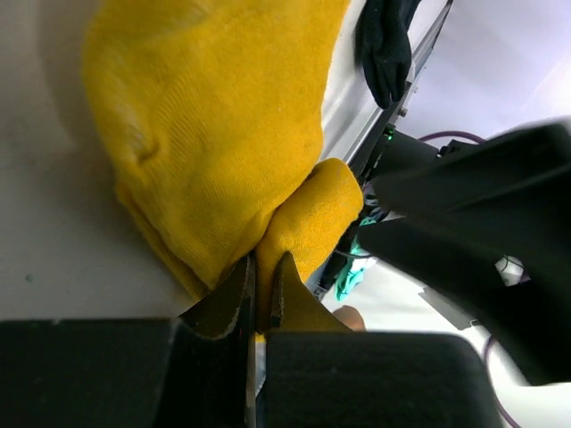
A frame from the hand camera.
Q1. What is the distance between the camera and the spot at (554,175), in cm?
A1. Approximately 14.6 centimetres.

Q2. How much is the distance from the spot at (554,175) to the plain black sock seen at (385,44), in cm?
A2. Approximately 9.1 centimetres.

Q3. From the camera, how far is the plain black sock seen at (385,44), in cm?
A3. Approximately 15.2 centimetres.

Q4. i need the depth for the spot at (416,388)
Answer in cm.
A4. Approximately 3.0 centimetres.

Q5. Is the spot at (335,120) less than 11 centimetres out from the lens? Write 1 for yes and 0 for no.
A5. 0

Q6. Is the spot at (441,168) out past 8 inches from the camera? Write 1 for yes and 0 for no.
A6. 0

